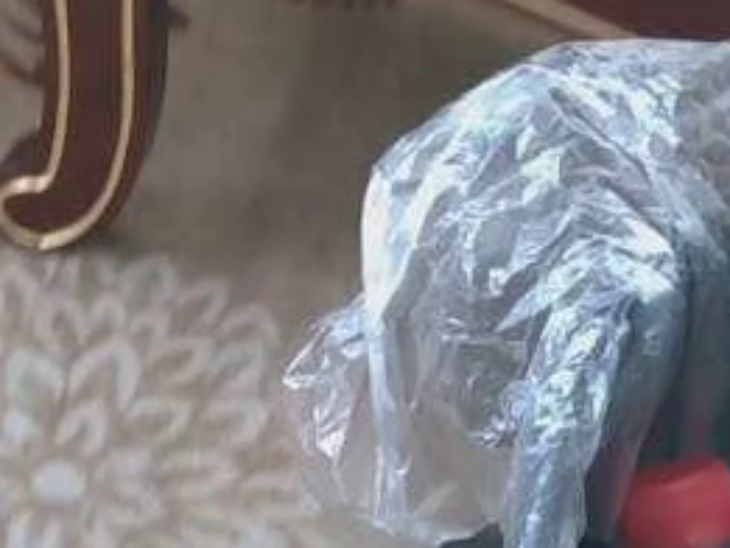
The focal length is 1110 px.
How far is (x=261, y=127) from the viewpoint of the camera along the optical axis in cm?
99.9

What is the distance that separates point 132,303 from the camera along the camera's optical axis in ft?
2.60

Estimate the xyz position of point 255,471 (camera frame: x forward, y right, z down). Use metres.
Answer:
(0.719, -0.069, 0.128)

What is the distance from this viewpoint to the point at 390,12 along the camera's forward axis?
49.59 inches

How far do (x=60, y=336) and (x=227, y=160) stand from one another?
25.8cm

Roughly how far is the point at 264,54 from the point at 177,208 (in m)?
0.27

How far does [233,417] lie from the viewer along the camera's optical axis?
29.31 inches

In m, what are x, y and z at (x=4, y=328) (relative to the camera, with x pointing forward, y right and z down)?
(0.735, -0.232, 0.036)

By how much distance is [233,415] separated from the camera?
2.449ft

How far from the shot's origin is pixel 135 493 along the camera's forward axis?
26.60 inches

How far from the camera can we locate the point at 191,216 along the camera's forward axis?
2.887ft

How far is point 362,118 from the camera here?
107.1 cm

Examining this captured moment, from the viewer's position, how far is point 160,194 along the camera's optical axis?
88.6 centimetres

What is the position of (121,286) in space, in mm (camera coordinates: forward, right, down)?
(798, -170, 9)
